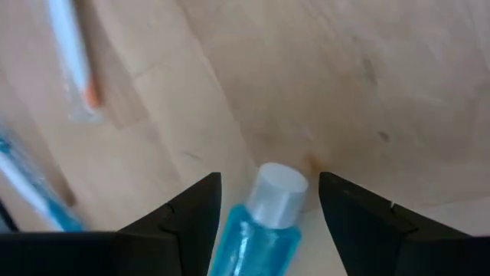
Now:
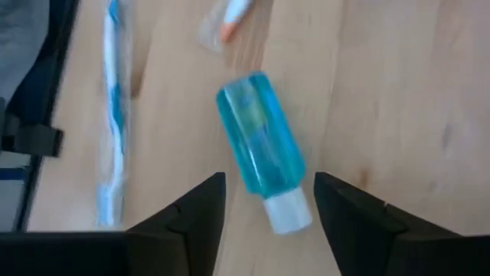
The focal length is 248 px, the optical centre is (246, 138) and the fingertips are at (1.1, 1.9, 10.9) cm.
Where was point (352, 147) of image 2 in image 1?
[282, 141]
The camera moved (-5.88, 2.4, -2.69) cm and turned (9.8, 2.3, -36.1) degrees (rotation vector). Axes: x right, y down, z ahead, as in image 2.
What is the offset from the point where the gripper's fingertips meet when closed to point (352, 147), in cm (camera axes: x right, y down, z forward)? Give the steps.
Same point in image 1: (282, 141)
Lens distortion: small
Without the rotation = (282, 141) rotated by (-9.8, -2.3, 36.1) degrees = (251, 199)
Parallax in x = 251 − 352 = -101 px
Pixels from centre = 251 − 246 = 5 px
Depth = (focal length × move right − pixels from centre × move ahead) / parallax = (248 × (-5.88) − 5 × (-2.69)) / (-101) = (-1458.24 − (-13.45)) / (-101) = -1444.79 / (-101) = 14.3 cm
Right of the camera = (x − centre x) × depth / focal length = (352 − 246) × 14.3 / 248 = 6.1 cm
Down from the camera = (y − centre y) × depth / focal length = (147 − 138) × 14.3 / 248 = 0.5 cm
From the fingertips = (right, down, depth) − fingertips = (6.1, 0.5, 14.3) − (1.1, 1.9, 10.9) = (5.0, -1.4, 3.4) cm
Between the fingers? no
